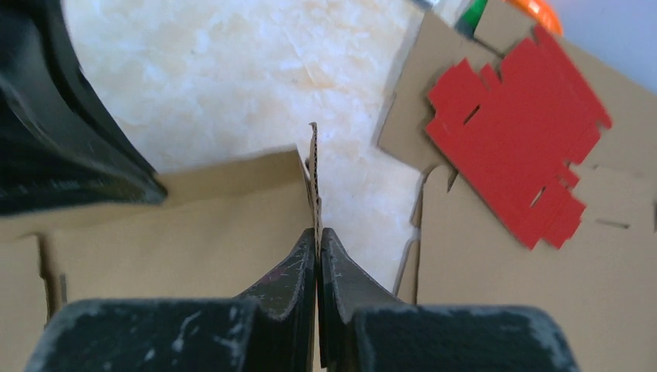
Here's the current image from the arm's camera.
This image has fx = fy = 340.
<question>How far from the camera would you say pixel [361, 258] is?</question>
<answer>about 325 millimetres</answer>
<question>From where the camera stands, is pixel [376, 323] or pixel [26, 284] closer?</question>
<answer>pixel [376, 323]</answer>
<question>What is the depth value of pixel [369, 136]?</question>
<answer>about 355 millimetres</answer>
